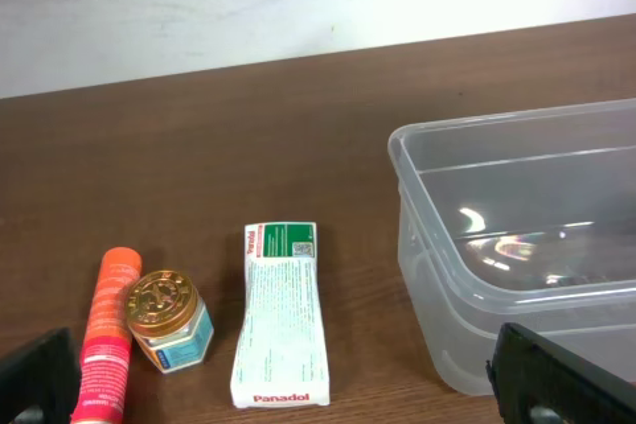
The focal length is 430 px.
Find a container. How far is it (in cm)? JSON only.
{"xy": [169, 321], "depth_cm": 23.0}
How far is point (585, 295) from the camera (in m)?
0.177
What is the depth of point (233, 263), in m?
0.318
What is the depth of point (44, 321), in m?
0.292
